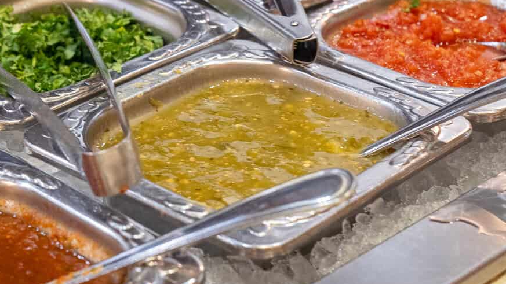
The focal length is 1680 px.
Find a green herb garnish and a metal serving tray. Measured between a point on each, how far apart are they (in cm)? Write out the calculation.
Green herb garnish: pixel (41, 47), depth ≈ 107.9 cm
Metal serving tray: pixel (262, 69), depth ≈ 102.8 cm
Gap across the image ≈ 14.0 cm
Depth gap = 107.9 − 102.8 = 5.1 cm
Total distance = √(gap across the image² + depth gap²) = √(14.0² + 5.1²) = 14.9 cm
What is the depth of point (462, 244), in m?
0.850
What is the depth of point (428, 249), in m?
0.846
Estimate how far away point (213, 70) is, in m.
1.027
